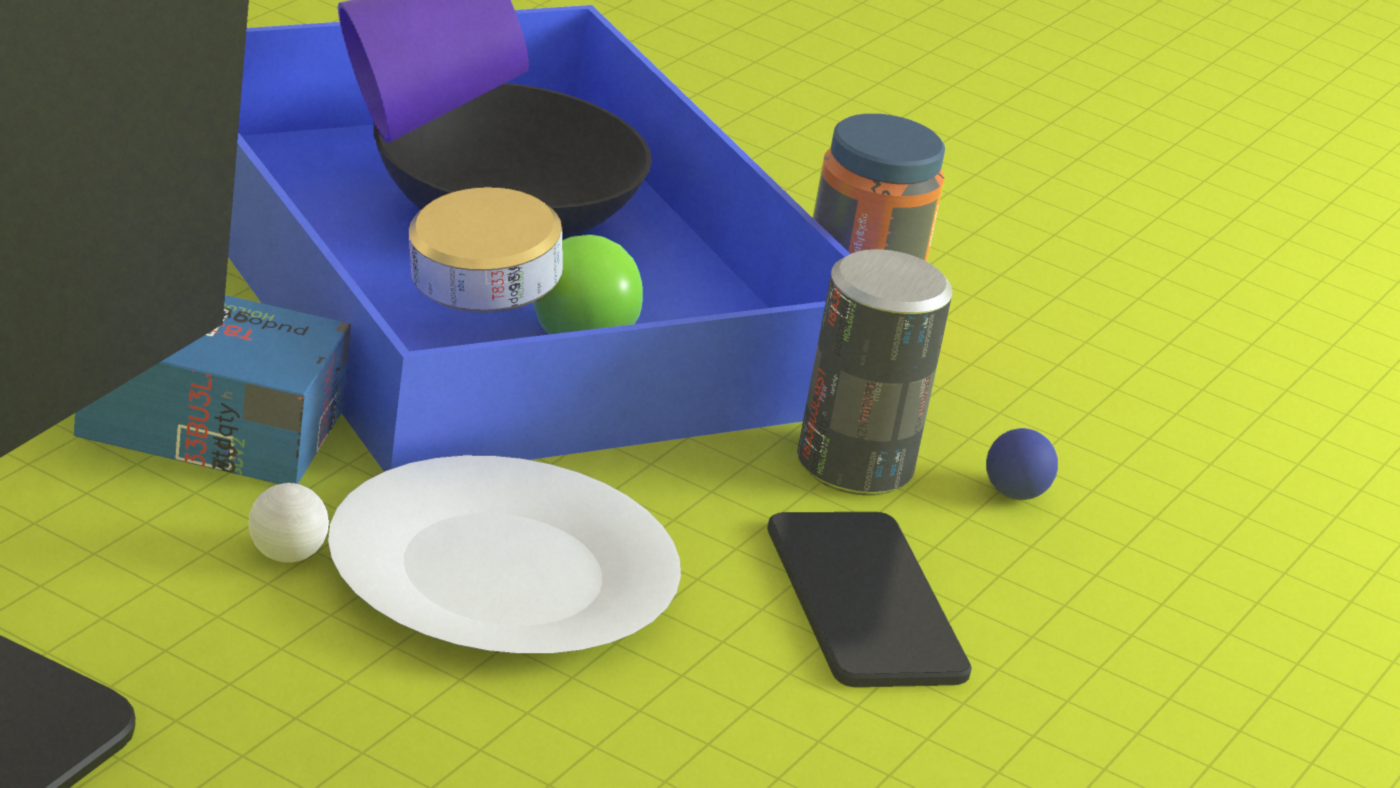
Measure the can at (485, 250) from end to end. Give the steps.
Actual size: about 8.3 cm
Edges: (410, 250), (561, 250)
Size in the image = 561 - 410 = 151 px
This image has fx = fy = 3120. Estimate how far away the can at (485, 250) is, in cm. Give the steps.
Distance = focal length * actual size / size in the image = 3120 * 8.3 / 151 = 171.5 cm
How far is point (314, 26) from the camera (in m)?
1.957
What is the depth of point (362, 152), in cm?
197.6
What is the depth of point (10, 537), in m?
1.557
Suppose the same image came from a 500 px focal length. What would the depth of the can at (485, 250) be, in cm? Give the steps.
Distance = focal length * actual size / size in the image = 500 * 8.3 / 151 = 27.5 cm
